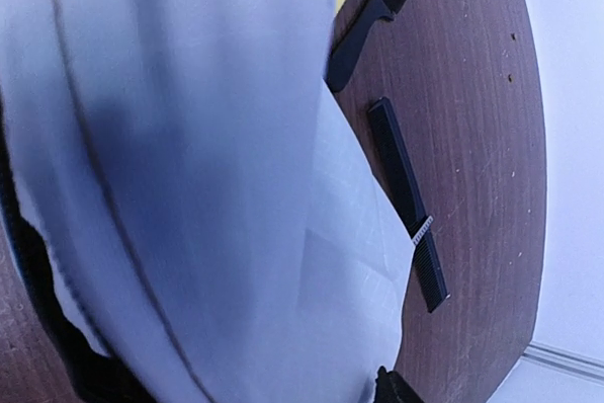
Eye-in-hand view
Q: If the image were mirrored left to right before planning, on which side, left or right, would the black comb near (402, 181) appear?
A: Left.
Q: If a plan requires the black comb near (402, 181) to be left of the gripper in the camera view, is that requirement met?
A: No.
